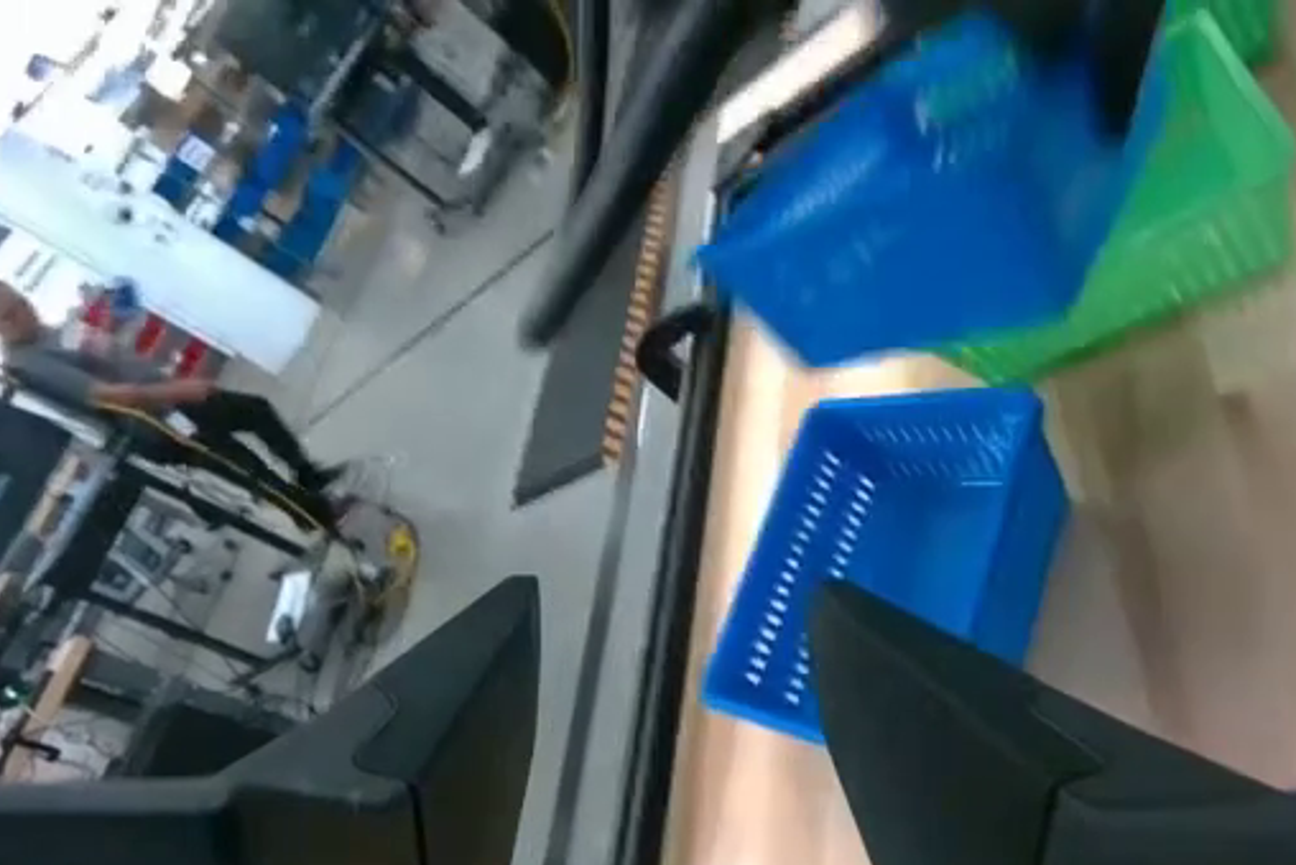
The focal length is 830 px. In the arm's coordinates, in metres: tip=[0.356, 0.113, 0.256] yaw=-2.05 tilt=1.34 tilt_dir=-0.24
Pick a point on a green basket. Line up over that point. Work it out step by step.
Green basket: at (1202, 228)
Where the gripper would land: below the picture
Error right in the picture: about 0.125 m
Error up in the picture: about 0.230 m
Picture right, in the arm's axes = (cos(yaw), sin(yaw)) = (cos(-2.05), sin(-2.05)) = (-0.461, -0.887)
Picture up, in the arm's axes = (-sin(yaw), cos(yaw)) = (0.887, -0.461)
Move = error right * picture right + error up * picture up = 0.125 * (-0.461, -0.887) + 0.230 * (0.887, -0.461) = (0.146, -0.217) m
New position = tip + move = (0.356, 0.113) + (0.146, -0.217) = (0.502, -0.104) m
Length of the move = sqrt(0.146^2 + (-0.217)^2) = 0.262 m
Lined up before the move (within 0.02 m)? 0.262 >= 0.02, so no
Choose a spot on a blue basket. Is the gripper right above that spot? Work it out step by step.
Blue basket: at (914, 514)
Where the gripper would land: below the picture
Error right in the picture: about -0.033 m
Error up in the picture: about 0.224 m
Picture right, in the arm's axes = (cos(yaw), sin(yaw)) = (cos(-2.05), sin(-2.05)) = (-0.461, -0.887)
Picture up, in the arm's axes = (-sin(yaw), cos(yaw)) = (0.887, -0.461)
Move = error right * picture right + error up * picture up = -0.033 * (-0.461, -0.887) + 0.224 * (0.887, -0.461) = (0.214, -0.074) m
New position = tip + move = (0.356, 0.113) + (0.214, -0.074) = (0.570, 0.039) m
Length of the move = sqrt(0.214^2 + (-0.074)^2) = 0.226 m
Lined up (within 0.02 m)? 0.226 >= 0.02, so no
